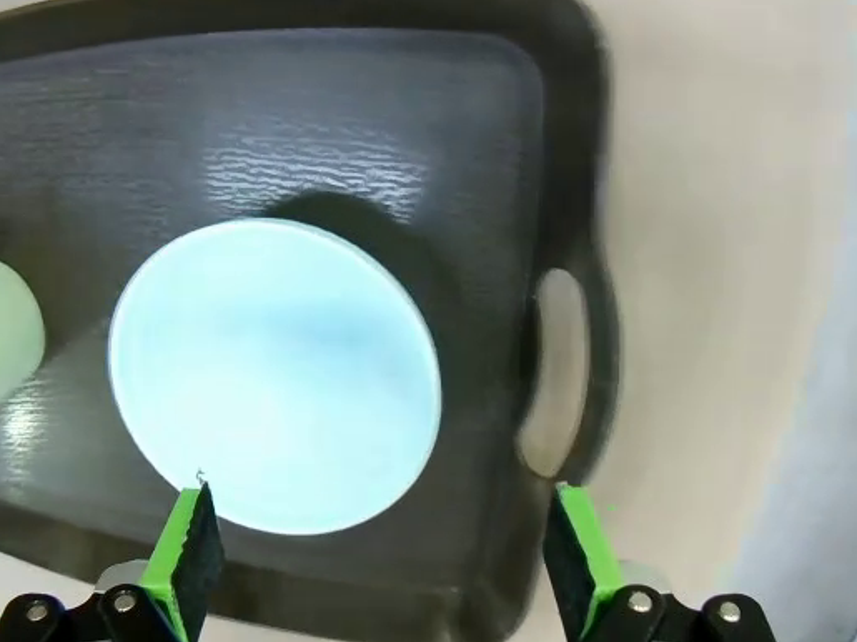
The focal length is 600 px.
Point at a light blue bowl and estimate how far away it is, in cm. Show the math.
Location: (273, 361)
Edge pixels: (130, 283), (423, 464)
Apparent span = √((423 - 130)² + (464 - 283)²) = 344 px
Physical span ≈ 11.2 cm
Depth = focal length · physical span / apparent span = 600 · 11.2 / 344 = 19.5 cm
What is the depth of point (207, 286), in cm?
18.4
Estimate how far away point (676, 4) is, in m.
0.181
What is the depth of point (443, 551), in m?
0.273
